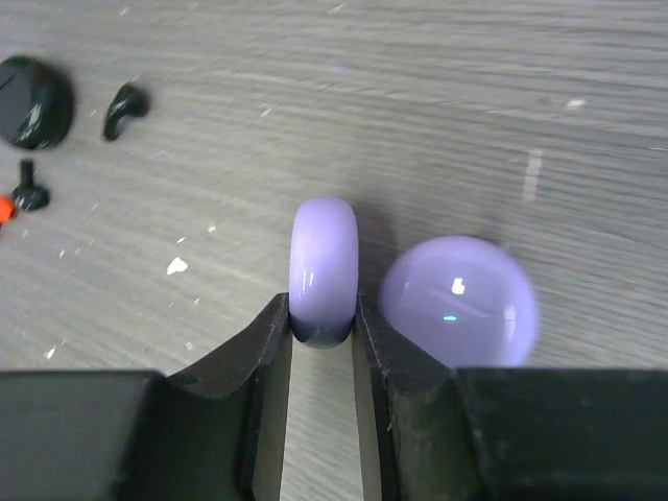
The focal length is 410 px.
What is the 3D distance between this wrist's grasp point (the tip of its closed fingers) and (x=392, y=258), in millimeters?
31

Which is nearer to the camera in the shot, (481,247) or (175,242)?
(481,247)

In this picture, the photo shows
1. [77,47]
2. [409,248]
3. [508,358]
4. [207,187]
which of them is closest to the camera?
[508,358]

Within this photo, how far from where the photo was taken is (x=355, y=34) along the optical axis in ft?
0.509

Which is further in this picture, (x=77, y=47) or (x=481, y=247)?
(x=77, y=47)

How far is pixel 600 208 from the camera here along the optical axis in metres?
0.125

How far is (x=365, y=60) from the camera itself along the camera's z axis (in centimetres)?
15.4

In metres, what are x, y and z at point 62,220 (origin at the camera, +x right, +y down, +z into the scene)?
(-0.147, -0.019, 0.223)

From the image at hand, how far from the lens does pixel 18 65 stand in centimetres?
20.6

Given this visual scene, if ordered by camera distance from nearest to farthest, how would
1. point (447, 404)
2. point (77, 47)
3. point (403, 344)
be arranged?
point (447, 404)
point (403, 344)
point (77, 47)

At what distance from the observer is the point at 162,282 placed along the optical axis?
196 millimetres

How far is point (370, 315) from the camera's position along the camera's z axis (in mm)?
119

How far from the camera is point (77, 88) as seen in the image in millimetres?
216

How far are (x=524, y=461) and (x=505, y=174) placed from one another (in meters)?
0.123

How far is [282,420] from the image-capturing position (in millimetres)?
114

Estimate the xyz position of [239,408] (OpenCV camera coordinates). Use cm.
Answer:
(-1.3, 2.3, 6.2)

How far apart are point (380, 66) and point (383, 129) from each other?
0.078 feet

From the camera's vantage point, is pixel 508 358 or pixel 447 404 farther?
pixel 508 358

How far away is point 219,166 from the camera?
7.12 inches

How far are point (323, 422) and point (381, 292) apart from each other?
64mm

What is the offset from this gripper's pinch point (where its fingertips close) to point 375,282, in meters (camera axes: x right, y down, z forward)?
(0.020, -0.008, 0.005)

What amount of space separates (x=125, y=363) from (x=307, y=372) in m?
0.103

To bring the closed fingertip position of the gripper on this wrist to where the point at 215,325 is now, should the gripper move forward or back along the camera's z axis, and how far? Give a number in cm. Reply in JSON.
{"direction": "forward", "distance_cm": 3.4}

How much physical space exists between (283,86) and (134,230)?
4.03 inches

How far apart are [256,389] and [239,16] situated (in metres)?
0.165

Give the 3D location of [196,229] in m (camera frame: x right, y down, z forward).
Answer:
(-0.060, -0.012, 0.187)

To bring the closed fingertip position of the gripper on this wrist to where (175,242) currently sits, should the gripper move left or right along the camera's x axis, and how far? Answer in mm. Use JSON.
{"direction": "left", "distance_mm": 69}
